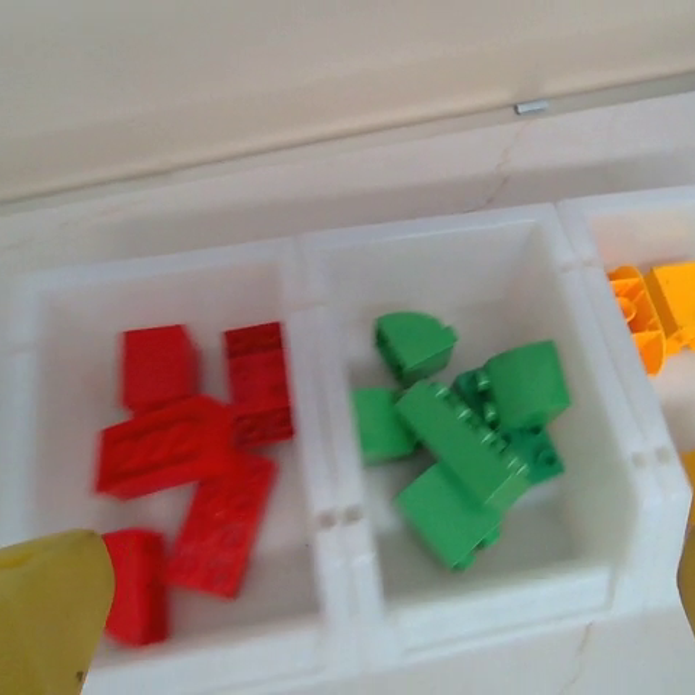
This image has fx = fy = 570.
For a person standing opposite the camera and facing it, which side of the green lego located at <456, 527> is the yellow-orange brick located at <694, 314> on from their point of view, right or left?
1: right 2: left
2
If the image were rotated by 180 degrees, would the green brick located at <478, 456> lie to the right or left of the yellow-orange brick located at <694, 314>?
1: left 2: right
2
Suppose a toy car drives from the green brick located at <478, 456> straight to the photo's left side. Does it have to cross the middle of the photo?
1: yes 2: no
1
